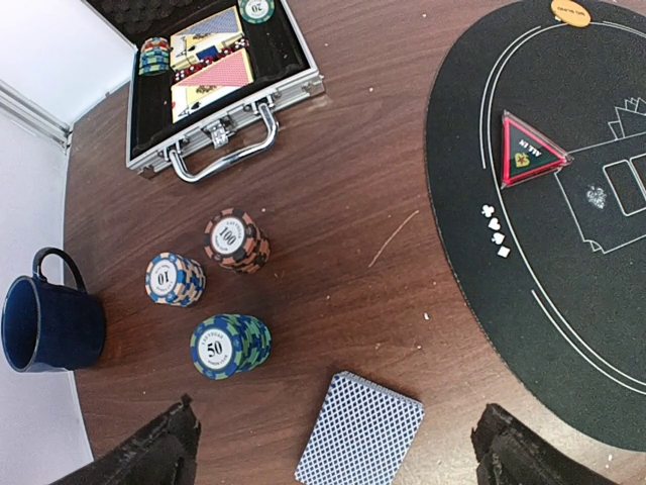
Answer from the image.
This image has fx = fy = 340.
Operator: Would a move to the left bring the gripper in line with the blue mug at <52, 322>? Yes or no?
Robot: yes
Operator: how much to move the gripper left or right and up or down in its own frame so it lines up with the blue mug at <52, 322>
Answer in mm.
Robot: The sideways and vertical offset from the gripper's axis to the blue mug at <52, 322> is 241 mm to the left and 59 mm down.
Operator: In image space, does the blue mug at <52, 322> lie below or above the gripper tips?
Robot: In the photo, the blue mug at <52, 322> is above the gripper tips.
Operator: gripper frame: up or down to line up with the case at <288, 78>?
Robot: In gripper coordinates, pointing straight at the case at <288, 78> requires the gripper to move up.
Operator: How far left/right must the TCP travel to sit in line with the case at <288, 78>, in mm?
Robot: 41 mm to the left to line up with the case at <288, 78>.
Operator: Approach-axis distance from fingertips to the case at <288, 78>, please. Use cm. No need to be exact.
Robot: Estimated 24 cm.
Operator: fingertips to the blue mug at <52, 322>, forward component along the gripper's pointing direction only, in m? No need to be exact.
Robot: Something like 0.11 m.
